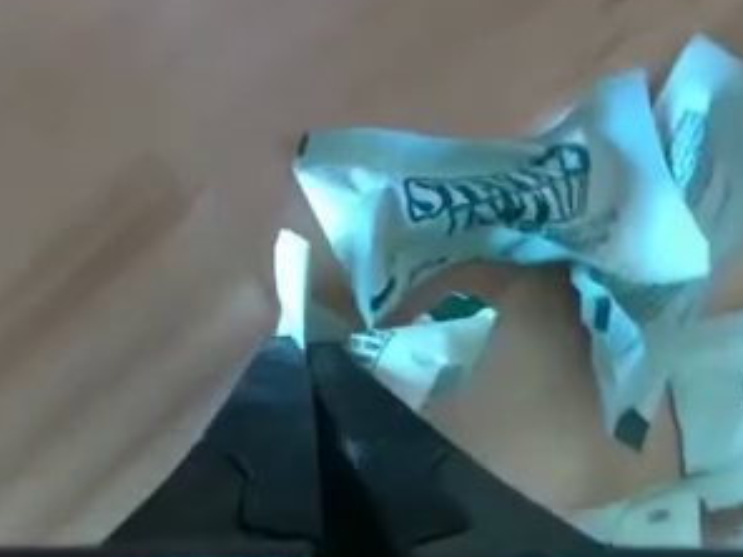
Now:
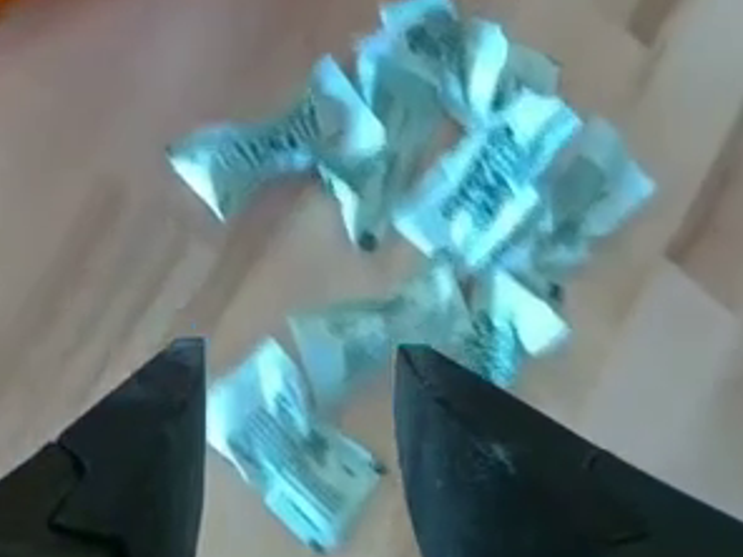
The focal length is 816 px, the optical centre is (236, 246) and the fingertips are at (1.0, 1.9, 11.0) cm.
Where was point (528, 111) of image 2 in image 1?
out of view
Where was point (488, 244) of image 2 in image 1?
out of view
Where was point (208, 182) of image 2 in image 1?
[361, 229]
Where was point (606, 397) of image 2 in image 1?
out of view
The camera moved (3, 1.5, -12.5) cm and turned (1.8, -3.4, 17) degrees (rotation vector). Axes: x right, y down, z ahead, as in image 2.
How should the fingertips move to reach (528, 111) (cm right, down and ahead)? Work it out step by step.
In image 1: out of view, so can't triangulate
Depth by eye ≈ 24.8 cm
Right of the camera = (x - centre x) × depth / focal length = (528 - 236) × 24.8 / 816 = 8.9 cm
Down from the camera = (y - centre y) × depth / focal length = (111 - 246) × 24.8 / 816 = -4.1 cm
Offset = (right, down, depth) - fingertips = (8.9, -4.1, 24.8) - (1.0, 1.9, 11.0) = (7.9, -6.0, 13.8) cm
If I closed now, would that point be between the fingertips? no
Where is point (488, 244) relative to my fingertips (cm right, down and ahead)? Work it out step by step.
In image 1: out of view, so can't triangulate
Depth by eye ≈ 25.4 cm
Right of the camera = (x - centre x) × depth / focal length = (488 - 236) × 25.4 / 816 = 7.8 cm
Down from the camera = (y - centre y) × depth / focal length = (244 - 246) × 25.4 / 816 = -0.1 cm
Offset = (right, down, depth) - fingertips = (7.8, -0.1, 25.4) - (1.0, 1.9, 11.0) = (6.8, -2.0, 14.4) cm
If I closed now, would that point be between the fingertips? no
